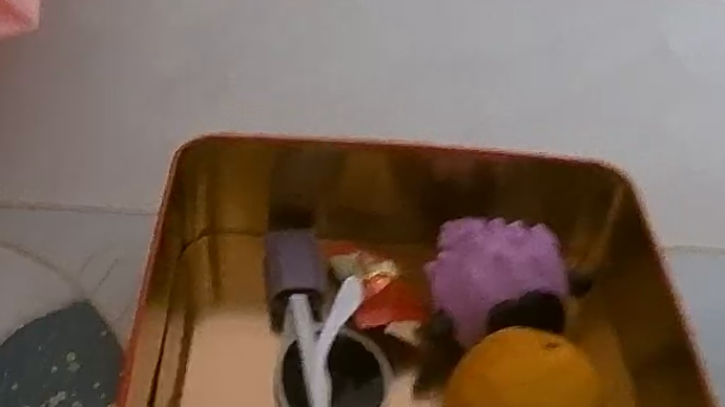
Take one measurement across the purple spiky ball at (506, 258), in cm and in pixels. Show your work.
Physical size ≈ 5.3 cm
Edge pixels: (430, 296), (555, 235)
Apparent size = sqrt((555 - 430)^2 + (296 - 235)^2) = 139 px
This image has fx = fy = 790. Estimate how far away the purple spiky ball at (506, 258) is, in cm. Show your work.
Depth = focal length * physical size / apparent size = 790 * 5.3 / 139 = 30.1 cm
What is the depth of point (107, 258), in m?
0.32
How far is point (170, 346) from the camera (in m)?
0.28
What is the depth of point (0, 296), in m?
0.30
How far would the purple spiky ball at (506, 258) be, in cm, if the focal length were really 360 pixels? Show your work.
Depth = focal length * physical size / apparent size = 360 * 5.3 / 139 = 13.7 cm
